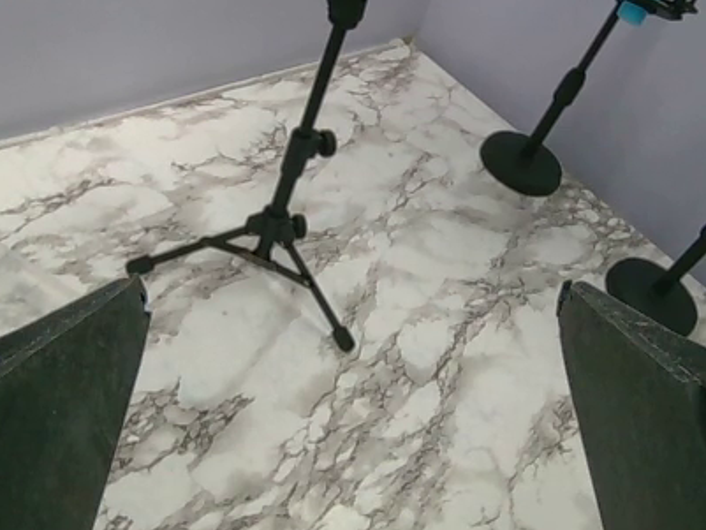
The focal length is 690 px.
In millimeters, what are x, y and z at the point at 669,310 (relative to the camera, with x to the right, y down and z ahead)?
(349, 50, 749)

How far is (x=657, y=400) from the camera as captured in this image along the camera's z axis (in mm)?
97

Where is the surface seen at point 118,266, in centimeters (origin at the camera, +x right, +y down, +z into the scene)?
(-19.6, 0.1, 58.6)

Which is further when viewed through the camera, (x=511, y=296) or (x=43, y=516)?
(x=511, y=296)

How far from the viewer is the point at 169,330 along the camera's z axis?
0.562 meters

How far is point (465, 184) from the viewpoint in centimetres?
81.1

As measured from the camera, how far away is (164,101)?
2.440ft

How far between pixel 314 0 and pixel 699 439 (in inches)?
31.65

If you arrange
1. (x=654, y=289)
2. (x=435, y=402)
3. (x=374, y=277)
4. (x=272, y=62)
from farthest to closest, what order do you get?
(x=272, y=62), (x=654, y=289), (x=374, y=277), (x=435, y=402)

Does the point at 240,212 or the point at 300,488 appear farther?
the point at 240,212

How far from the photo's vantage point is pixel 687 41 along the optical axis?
0.771 meters

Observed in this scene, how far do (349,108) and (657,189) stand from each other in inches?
16.11

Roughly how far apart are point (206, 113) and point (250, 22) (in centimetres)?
11.6

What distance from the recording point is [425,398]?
596 mm

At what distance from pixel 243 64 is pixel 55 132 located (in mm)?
235

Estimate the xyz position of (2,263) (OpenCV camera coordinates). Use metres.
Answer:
(-0.277, -0.002, 0.554)

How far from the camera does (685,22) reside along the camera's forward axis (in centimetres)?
76.4

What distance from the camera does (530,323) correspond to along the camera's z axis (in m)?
0.695

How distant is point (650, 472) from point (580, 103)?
869mm

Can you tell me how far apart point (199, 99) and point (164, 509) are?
454 mm

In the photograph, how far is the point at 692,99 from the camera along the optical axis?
0.793 meters

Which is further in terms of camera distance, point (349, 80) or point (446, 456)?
point (349, 80)

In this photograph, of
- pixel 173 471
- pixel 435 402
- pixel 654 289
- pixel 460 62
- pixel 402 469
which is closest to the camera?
pixel 173 471
